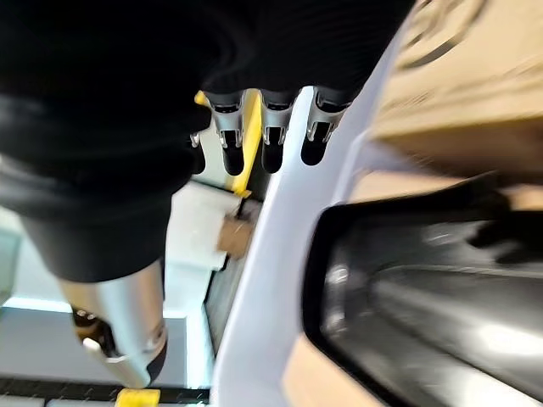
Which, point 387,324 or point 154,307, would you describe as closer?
point 154,307

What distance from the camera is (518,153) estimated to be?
0.165 metres

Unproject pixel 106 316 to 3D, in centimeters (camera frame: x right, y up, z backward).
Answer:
(-4.3, -2.8, -7.6)

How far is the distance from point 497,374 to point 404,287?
0.279 feet

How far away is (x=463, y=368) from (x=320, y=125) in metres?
0.195

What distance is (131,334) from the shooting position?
0.084 meters

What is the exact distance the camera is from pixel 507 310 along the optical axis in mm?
169

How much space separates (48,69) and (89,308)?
60 mm

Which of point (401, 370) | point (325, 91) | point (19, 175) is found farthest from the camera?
point (401, 370)

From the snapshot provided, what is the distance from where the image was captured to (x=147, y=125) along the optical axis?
1.97 inches

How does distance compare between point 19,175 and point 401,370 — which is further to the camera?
point 401,370

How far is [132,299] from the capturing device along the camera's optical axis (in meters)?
0.076

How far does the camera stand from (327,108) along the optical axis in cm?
12.6

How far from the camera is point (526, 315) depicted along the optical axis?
0.160 metres

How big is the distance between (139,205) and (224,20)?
0.040 m

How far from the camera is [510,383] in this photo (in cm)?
16.1

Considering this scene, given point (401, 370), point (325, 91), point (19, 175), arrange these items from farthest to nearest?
point (401, 370)
point (325, 91)
point (19, 175)

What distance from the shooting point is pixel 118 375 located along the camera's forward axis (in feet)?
0.315

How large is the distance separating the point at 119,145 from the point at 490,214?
23.7 centimetres

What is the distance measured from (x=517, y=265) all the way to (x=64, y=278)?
0.236 meters

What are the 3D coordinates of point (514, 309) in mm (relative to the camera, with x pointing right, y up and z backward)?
(160, -58, -166)

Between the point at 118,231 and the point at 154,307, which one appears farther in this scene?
the point at 154,307

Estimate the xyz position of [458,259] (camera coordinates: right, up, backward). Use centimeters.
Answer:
(15.1, -3.2, -20.3)
